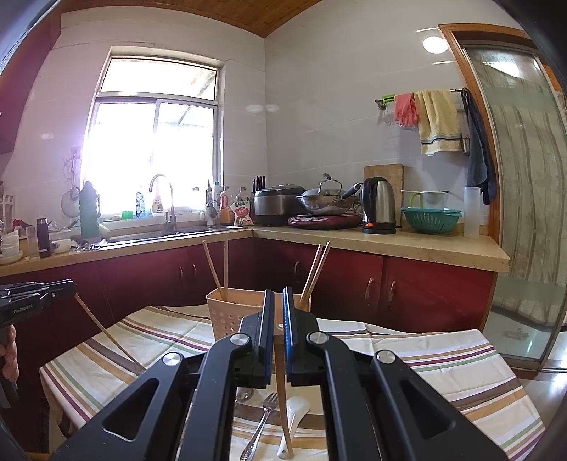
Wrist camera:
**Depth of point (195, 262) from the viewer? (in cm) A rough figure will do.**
94

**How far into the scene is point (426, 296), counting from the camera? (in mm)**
535

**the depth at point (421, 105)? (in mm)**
747

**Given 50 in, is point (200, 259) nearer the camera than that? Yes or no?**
yes

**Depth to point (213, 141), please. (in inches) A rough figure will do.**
64

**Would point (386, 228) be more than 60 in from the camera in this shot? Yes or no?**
no

